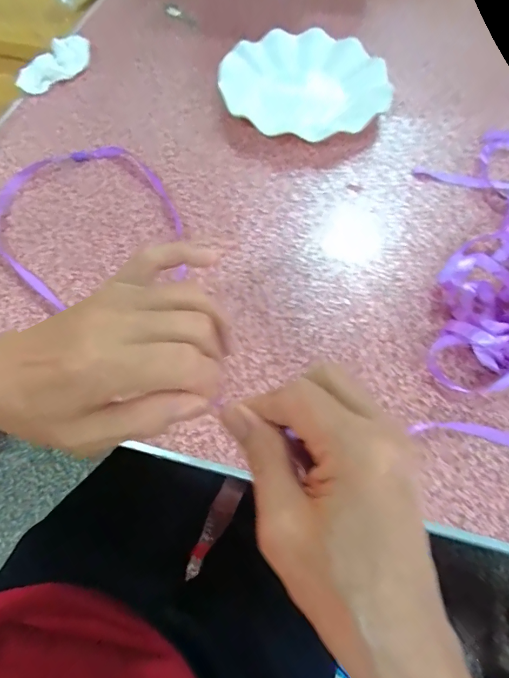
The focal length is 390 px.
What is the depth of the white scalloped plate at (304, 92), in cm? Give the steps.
Endpoints: (218, 87), (390, 83)
Physical span ≈ 19.8 cm
Span in the image = √((390 − 218)² + (87 − 83)²) = 172 px
Depth = focal length × physical span ÷ span in the image = 390 × 19.8 ÷ 172 = 44.9 cm
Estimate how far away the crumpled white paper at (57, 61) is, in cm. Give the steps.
Endpoints: (27, 94), (86, 38)
Physical span ≈ 9.7 cm
Span in the image = √((86 − 27)² + (94 − 38)²) = 81 px
Depth = focal length × physical span ÷ span in the image = 390 × 9.7 ÷ 81 = 46.7 cm
